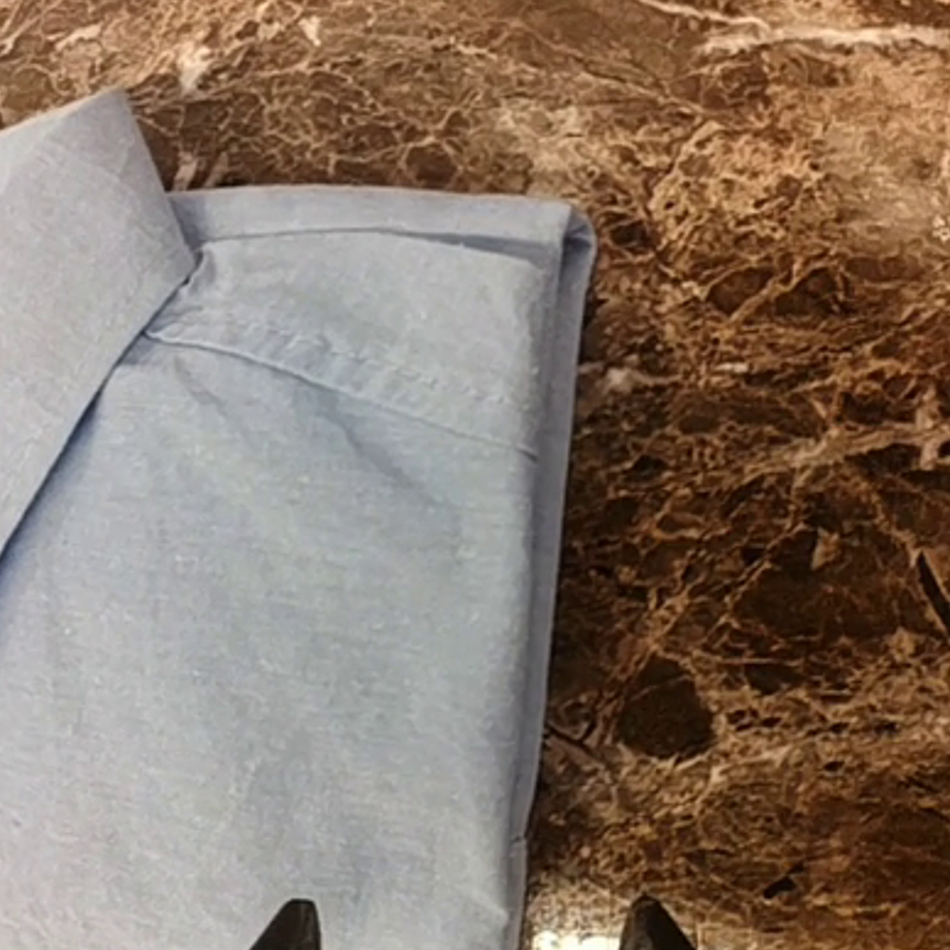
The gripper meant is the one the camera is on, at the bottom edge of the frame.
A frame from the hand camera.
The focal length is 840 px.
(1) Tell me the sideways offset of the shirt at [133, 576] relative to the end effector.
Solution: 6.3 cm left
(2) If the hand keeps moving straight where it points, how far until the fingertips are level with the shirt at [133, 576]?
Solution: 6.6 cm
